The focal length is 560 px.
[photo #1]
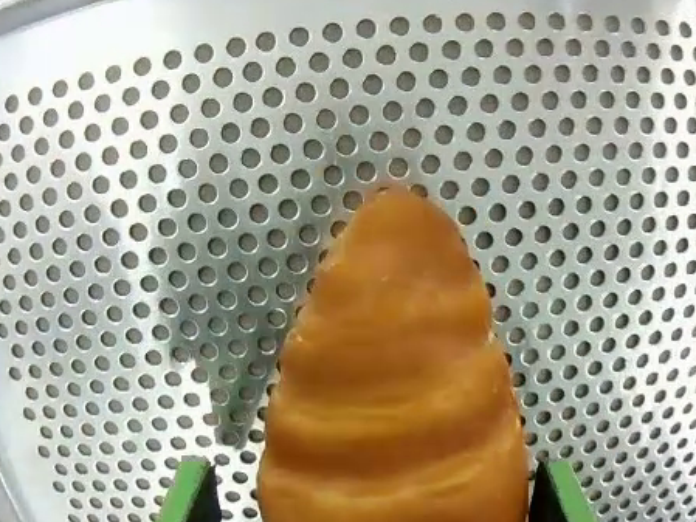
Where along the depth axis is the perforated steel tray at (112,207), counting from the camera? Close to 14.0 cm.
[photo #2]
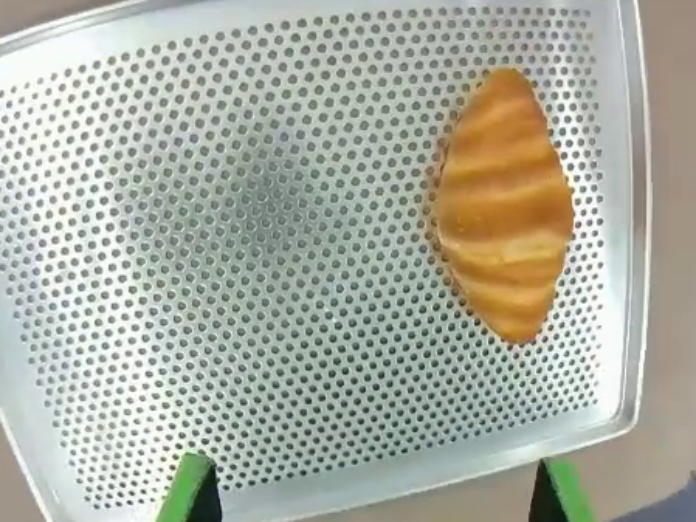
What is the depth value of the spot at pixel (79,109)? The spot at pixel (79,109) sits about 26.0 cm away.
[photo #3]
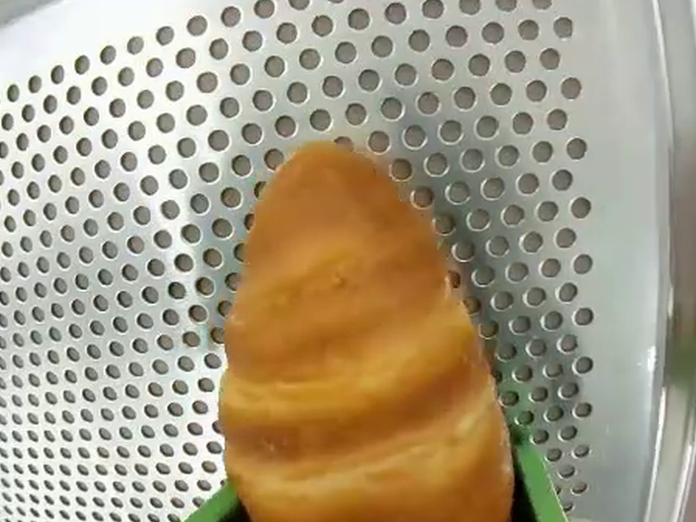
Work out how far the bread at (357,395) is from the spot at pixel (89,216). Around 8.9 cm.
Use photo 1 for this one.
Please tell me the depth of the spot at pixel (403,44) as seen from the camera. Looks like 13.1 cm.
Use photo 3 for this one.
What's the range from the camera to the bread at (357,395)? The bread at (357,395) sits about 9.5 cm away.
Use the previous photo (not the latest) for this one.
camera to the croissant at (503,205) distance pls I'd say 26.0 cm.
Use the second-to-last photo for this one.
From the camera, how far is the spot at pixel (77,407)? That's 29.8 cm.
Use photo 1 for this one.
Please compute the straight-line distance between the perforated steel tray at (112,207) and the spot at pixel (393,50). Straight line: 8.2 cm.
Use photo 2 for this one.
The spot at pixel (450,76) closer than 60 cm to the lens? Yes
